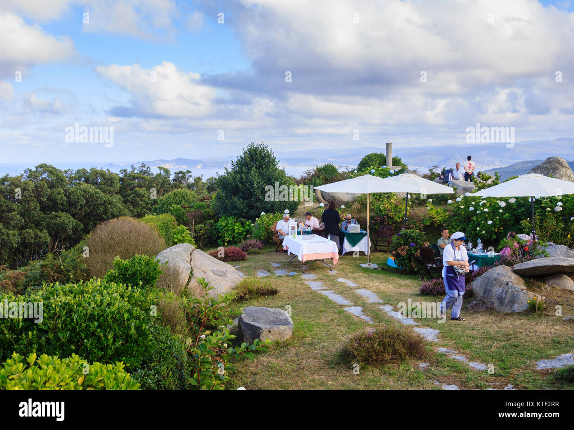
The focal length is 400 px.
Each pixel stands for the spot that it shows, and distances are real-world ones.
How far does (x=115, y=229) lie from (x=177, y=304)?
4.88m

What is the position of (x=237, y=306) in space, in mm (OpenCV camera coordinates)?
(-938, 1735, 7536)

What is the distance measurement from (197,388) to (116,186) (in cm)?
3381

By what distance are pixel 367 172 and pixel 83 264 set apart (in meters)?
16.6

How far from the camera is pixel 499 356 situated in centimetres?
495

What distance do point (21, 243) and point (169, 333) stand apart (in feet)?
87.7

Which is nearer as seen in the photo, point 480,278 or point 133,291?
point 133,291

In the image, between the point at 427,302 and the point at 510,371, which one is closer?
the point at 510,371

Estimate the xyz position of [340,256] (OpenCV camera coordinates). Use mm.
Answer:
(1732, 1344, 12960)

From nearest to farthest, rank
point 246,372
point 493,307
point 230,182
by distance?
1. point 246,372
2. point 493,307
3. point 230,182

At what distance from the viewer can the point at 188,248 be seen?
9.43m

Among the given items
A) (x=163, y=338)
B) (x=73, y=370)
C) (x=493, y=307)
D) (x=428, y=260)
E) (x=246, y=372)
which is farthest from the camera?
(x=428, y=260)

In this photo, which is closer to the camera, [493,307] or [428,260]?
[493,307]

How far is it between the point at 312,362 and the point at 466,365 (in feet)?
6.01

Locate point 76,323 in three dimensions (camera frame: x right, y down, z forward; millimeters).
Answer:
(-1791, 926, 3396)

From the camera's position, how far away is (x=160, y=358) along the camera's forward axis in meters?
3.76

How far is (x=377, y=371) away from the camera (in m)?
4.63

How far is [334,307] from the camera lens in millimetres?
7562

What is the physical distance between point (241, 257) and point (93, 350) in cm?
952

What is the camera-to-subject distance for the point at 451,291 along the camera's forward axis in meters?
6.71

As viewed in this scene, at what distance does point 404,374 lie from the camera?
14.9 ft

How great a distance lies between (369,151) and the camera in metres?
25.9

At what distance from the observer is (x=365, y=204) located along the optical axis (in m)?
17.1
